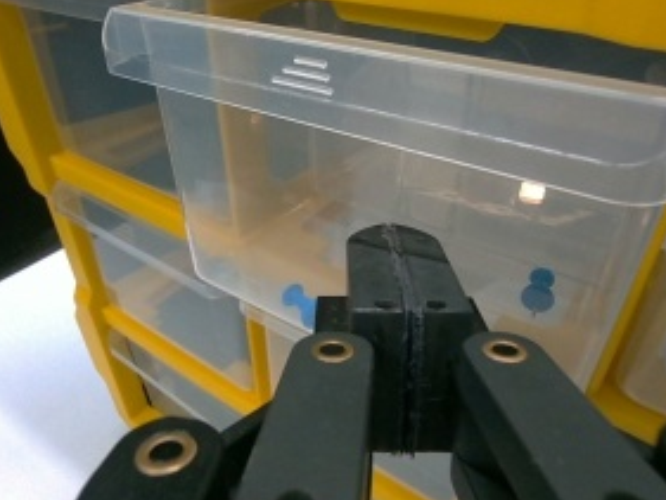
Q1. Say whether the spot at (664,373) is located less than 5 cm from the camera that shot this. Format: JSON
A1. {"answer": false}

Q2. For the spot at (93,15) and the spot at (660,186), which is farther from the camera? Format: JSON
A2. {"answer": "spot at (93,15)"}

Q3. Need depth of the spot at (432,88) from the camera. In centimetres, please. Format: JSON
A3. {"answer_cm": 7.4}

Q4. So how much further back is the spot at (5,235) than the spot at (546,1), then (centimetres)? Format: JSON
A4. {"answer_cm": 134.2}

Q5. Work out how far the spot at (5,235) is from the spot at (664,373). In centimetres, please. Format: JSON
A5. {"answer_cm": 163.5}

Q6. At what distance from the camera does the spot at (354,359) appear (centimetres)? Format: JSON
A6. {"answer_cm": 7.2}

